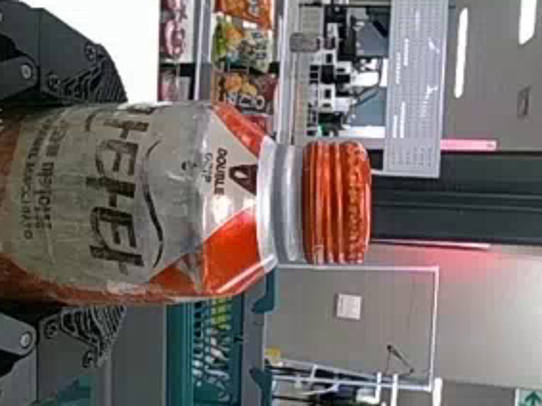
Input: what is distance of the spot at pixel column 502, row 288 to the camera
Give it in metres. Reply in plain English.
Output: The range from the camera to the spot at pixel column 502, row 288 is 2.1 m.
Input: I'd like the distance from the camera to the spot at pixel column 454, row 12. Give it in metres. Reply in plain English.
Output: The distance from the camera to the spot at pixel column 454, row 12 is 6.3 m.
Input: Say how much deeper the spot at pixel column 470, row 395 sits than the spot at pixel column 320, row 343. Give it in metres. Reply in plain English.
Output: The spot at pixel column 470, row 395 sits deeper in the scene than the spot at pixel column 320, row 343, by 2.3 m.
Input: whats closer to the camera the spot at pixel column 213, row 25 or the spot at pixel column 410, row 313
Reply in plain English.
Output: Comparing the spot at pixel column 213, row 25 with the spot at pixel column 410, row 313, the nearer to the camera is the spot at pixel column 213, row 25.
Input: Give me the direct distance from the spot at pixel column 410, row 313 to the spot at pixel column 253, row 90. Give it in metres. Reply in plain English.
Output: The Euclidean distance from the spot at pixel column 410, row 313 to the spot at pixel column 253, row 90 measures 1.4 m.
Input: Are the camera and the spot at pixel column 253, row 90 separated by more than 1 m?
Output: yes
Input: Determine the distance from the spot at pixel column 454, row 12 to the spot at pixel column 213, row 25. Give it in metres. Reply in plain English.
Output: A straight line from the spot at pixel column 454, row 12 to the spot at pixel column 213, row 25 would be 6.1 m long.
Input: From the spot at pixel column 320, row 343, how far is the spot at pixel column 502, row 288? Give it in metres. Reply in plain English.
Output: A straight line from the spot at pixel column 320, row 343 to the spot at pixel column 502, row 288 would be 1.0 m long.
